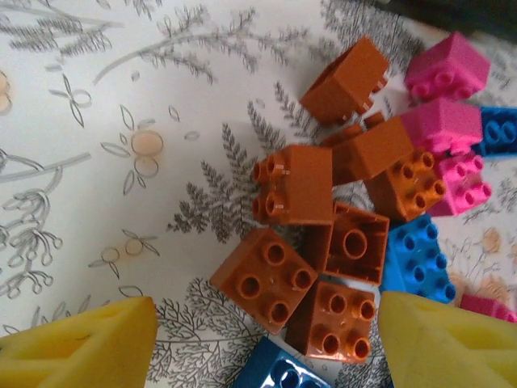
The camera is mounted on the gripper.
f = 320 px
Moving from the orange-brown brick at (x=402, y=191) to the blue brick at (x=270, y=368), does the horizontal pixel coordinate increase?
no

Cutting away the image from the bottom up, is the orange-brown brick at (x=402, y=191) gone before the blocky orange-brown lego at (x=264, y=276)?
no

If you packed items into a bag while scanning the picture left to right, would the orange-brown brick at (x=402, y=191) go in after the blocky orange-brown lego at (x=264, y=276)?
yes

